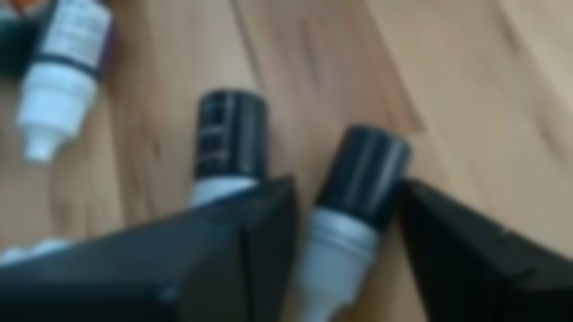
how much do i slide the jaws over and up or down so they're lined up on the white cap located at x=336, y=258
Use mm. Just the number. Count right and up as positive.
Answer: -5, -6
